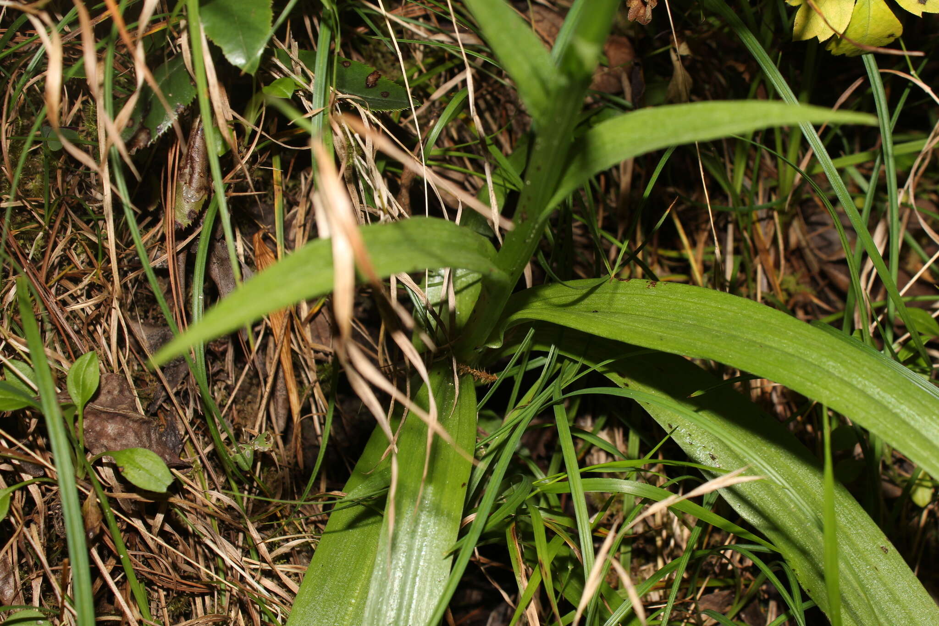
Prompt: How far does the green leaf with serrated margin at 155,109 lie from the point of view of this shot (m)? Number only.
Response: 0.228

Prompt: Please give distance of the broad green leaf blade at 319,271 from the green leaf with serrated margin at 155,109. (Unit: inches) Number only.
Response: 4.9

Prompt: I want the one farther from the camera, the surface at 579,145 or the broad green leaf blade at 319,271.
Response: surface at 579,145

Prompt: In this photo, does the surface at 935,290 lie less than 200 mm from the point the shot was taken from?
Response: no

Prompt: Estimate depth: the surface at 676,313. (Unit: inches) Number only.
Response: 8.5

